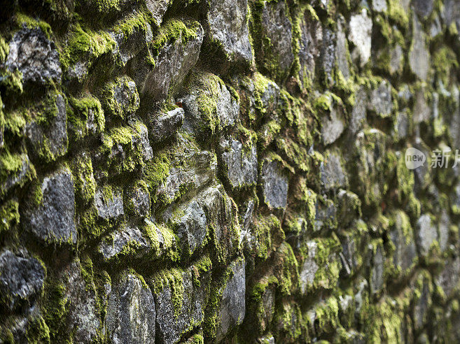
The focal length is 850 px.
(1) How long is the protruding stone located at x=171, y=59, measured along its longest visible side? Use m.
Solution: Around 0.26 meters, longest side.
